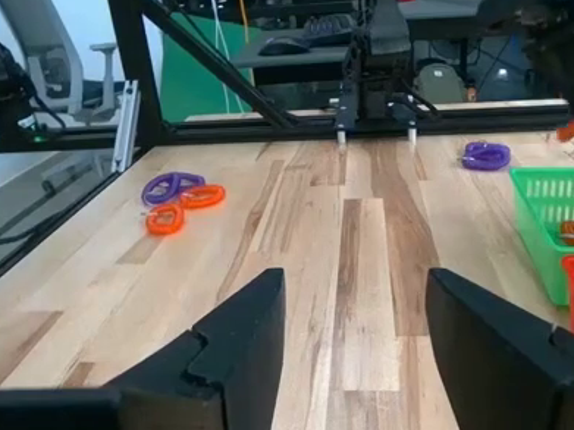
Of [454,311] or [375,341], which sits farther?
[375,341]

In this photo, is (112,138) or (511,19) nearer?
(511,19)

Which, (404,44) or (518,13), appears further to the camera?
(404,44)

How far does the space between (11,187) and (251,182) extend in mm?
2486

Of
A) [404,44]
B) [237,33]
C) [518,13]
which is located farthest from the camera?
[237,33]

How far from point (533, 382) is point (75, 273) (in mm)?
457

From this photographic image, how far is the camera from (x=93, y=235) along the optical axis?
1.722 ft

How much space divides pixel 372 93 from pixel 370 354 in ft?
1.565

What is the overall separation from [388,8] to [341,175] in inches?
9.51

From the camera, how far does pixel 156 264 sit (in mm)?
457

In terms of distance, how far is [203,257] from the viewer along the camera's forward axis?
0.459 m

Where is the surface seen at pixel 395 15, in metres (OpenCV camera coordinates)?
(0.149, -0.273, 0.638)

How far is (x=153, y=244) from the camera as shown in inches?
19.43

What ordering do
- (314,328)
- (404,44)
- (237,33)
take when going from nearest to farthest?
(314,328) → (404,44) → (237,33)

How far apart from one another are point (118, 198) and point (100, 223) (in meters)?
0.069

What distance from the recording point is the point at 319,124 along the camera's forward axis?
758 mm

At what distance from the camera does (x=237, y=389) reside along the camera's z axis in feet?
0.214

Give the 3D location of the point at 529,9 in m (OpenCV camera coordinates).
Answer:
(0.158, -0.134, 0.298)

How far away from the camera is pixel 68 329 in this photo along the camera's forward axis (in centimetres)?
38.2

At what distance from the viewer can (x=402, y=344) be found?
0.329 meters

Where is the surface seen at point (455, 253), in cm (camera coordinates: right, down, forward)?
(15.3, 3.4, 42.4)

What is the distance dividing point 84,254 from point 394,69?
18.96 inches

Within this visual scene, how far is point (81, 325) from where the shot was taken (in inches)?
15.19
